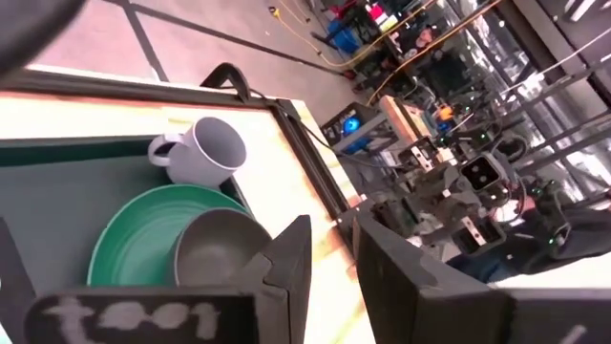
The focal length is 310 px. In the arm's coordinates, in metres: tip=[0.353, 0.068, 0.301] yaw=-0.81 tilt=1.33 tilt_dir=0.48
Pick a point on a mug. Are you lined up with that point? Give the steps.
Mug: pixel (202, 161)
Where the gripper would land, going straight down: below the image
Offset right in the image: about 0.026 m
Offset up in the image: about 0.246 m
Image right, in the arm's axes = (cos(yaw), sin(yaw)) = (cos(-0.81), sin(-0.81)) = (0.689, -0.724)
Image up, in the arm's axes = (-sin(yaw), cos(yaw)) = (0.724, 0.689)
Move = offset right * image right + offset up * image up = 0.026 * (0.689, -0.724) + 0.246 * (0.724, 0.689) = (0.196, 0.151) m
Goal = tip + move = (0.353, 0.068) + (0.196, 0.151) = (0.549, 0.219) m
Length of the move = sqrt(0.196^2 + 0.151^2) = 0.247 m
Lined up (within 0.02 m)? 0.247 >= 0.02, so no
